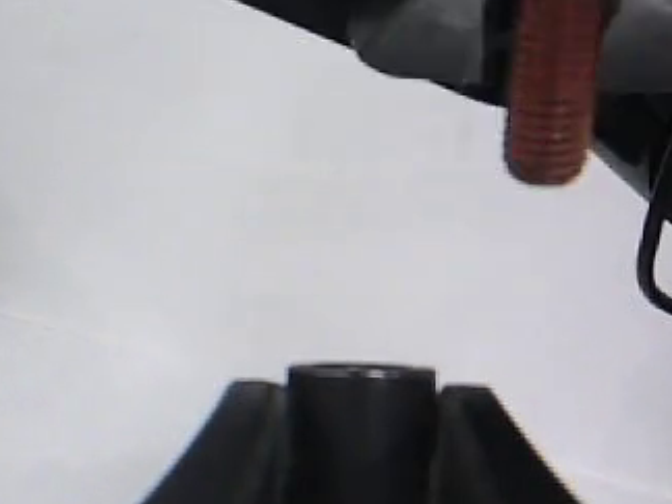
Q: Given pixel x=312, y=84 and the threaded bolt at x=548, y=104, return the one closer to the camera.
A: threaded bolt at x=548, y=104
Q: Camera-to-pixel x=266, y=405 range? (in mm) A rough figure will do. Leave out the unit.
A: 109
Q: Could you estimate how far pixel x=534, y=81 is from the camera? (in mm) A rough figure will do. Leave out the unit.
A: 98
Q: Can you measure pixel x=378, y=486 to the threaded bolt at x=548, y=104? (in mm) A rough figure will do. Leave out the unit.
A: 42
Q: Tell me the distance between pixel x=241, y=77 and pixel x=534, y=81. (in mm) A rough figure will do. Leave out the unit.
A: 589
